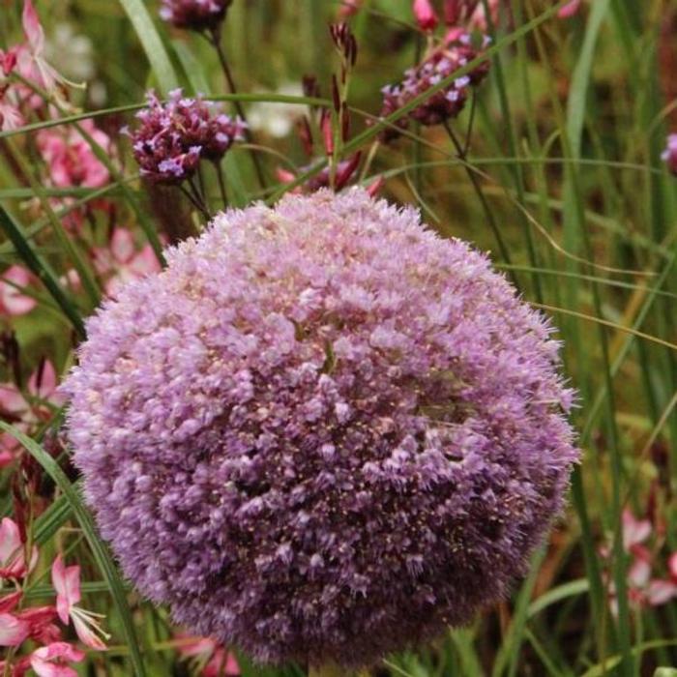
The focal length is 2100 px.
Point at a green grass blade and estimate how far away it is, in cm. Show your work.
Position in the image: (51, 519)
Opposite edges: (35, 542), (76, 483)
Size in the image = √((76 - 35)² + (542 - 483)²) = 72 px
Actual size ≈ 2.2 cm
Depth = focal length × actual size / size in the image = 2100 × 2.2 / 72 = 64.2 cm
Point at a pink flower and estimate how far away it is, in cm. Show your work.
Position in the image: (70, 608)
Opposite edges: (54, 560), (97, 649)
Size in the image = √((97 - 54)² + (649 - 560)²) = 99 px
Actual size ≈ 2.9 cm
Depth = focal length × actual size / size in the image = 2100 × 2.9 / 99 = 61.5 cm
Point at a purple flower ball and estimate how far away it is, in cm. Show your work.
Position in the image: (323, 431)
Opposite edges: (72, 412), (574, 451)
Size in the image = √((574 - 72)² + (451 - 412)²) = 504 px
Actual size ≈ 13.4 cm
Depth = focal length × actual size / size in the image = 2100 × 13.4 / 504 = 55.8 cm
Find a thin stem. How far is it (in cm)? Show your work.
Position in the image: (238, 104)
Opposite edges: (213, 31), (263, 188)
Size in the image = √((263 - 213)² + (188 - 31)²) = 165 px
Actual size ≈ 5.9 cm
Depth = focal length × actual size / size in the image = 2100 × 5.9 / 165 = 75.1 cm
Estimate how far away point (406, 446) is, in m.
0.547
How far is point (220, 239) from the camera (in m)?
0.583
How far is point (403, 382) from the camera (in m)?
0.556
